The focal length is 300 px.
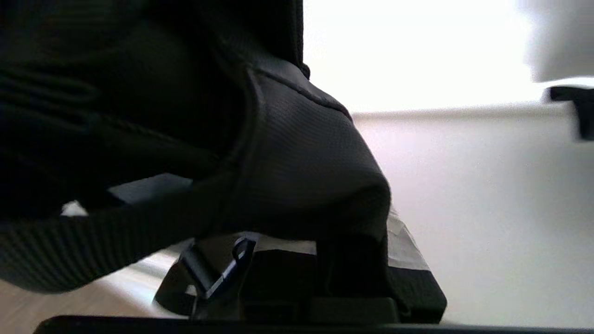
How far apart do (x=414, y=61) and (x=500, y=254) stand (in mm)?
417

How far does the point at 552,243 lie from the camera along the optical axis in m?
0.436

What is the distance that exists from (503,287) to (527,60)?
0.444m

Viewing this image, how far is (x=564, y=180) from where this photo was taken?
512 mm

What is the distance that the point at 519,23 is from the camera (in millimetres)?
539

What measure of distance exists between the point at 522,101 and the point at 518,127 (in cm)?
5.7

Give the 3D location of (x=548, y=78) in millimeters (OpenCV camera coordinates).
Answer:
(500, -181, 588)

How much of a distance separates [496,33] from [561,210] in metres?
0.341

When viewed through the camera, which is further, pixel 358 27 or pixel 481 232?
pixel 358 27

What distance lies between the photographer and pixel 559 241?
1.430 ft

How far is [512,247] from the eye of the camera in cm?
45.2

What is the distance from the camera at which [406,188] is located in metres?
0.628

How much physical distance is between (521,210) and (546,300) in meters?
0.167

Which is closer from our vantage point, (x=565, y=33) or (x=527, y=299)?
(x=527, y=299)

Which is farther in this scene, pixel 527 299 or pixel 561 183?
pixel 561 183

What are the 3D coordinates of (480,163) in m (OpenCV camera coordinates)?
(0.380, -0.013, 0.618)

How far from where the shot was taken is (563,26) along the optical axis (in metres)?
0.516

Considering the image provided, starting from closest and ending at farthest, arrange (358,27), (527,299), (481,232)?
1. (527,299)
2. (481,232)
3. (358,27)

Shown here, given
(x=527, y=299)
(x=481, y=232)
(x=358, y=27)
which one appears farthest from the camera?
(x=358, y=27)

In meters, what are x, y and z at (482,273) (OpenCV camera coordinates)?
(0.269, 0.152, 0.432)

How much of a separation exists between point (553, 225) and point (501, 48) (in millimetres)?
344

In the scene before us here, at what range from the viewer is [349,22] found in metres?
0.626

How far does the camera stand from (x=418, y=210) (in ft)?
1.869
